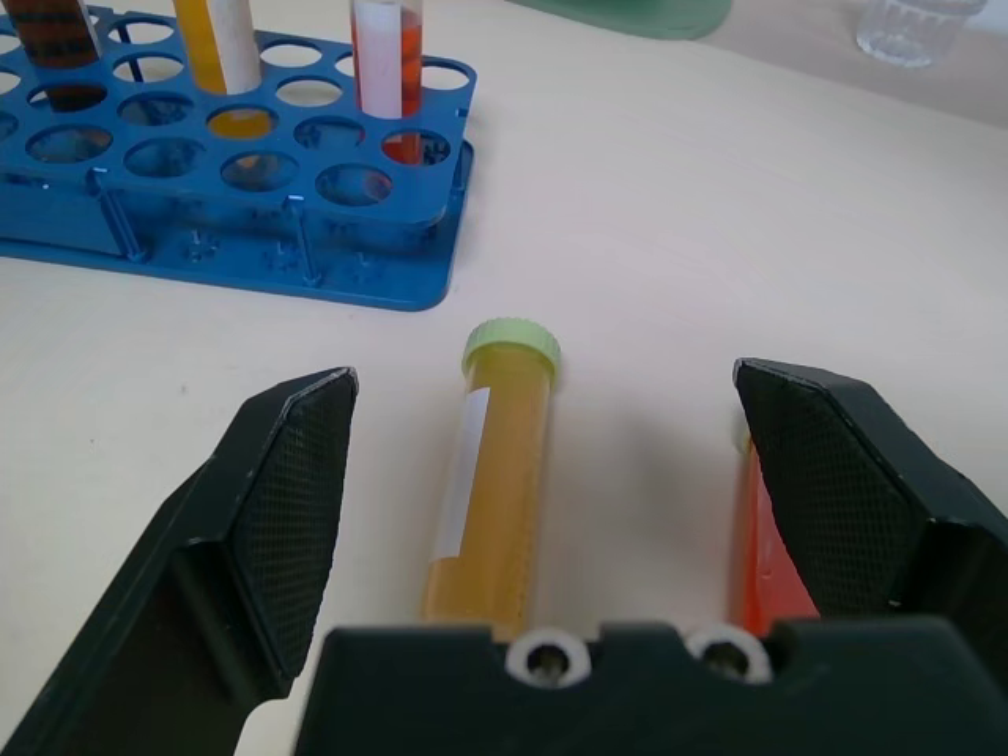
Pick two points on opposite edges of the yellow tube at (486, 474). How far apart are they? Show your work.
Real span ≈ 2.8 cm
Edges: (447, 468), (540, 484)
Span in pixels = √((540 − 447)² + (484 − 468)²) = 94 px
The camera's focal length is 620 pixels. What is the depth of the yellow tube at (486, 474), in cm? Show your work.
Distance = focal length × real span / span in pixels = 620 × 2.8 / 94 = 18.5 cm
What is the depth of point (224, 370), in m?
0.223
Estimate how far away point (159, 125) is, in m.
0.250
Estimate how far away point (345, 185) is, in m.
0.242
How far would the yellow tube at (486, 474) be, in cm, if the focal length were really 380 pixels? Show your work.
Distance = focal length × real span / span in pixels = 380 × 2.8 / 94 = 11.3 cm
